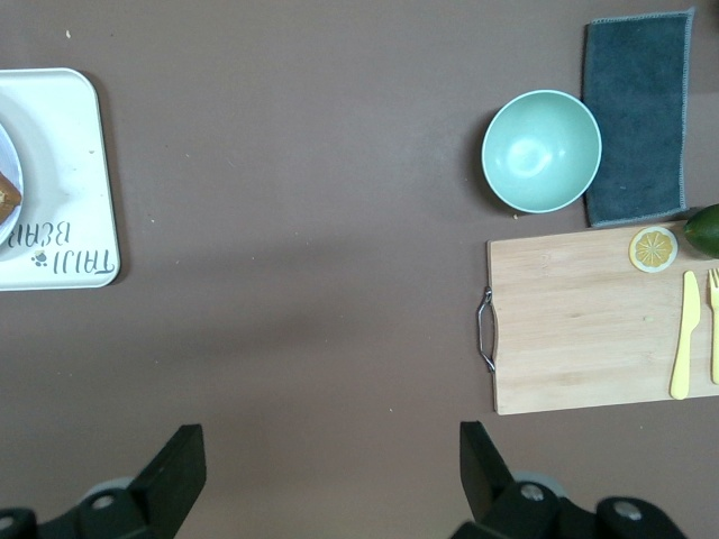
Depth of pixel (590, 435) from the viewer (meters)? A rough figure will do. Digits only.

0.59

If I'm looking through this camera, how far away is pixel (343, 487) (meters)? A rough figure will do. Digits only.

0.61

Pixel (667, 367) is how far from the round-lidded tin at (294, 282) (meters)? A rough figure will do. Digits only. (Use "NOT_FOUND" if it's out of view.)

NOT_FOUND

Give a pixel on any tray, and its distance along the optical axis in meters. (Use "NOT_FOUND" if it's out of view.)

(67, 202), 0.54 metres

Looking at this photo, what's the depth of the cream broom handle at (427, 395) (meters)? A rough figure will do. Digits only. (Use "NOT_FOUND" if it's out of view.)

NOT_FOUND

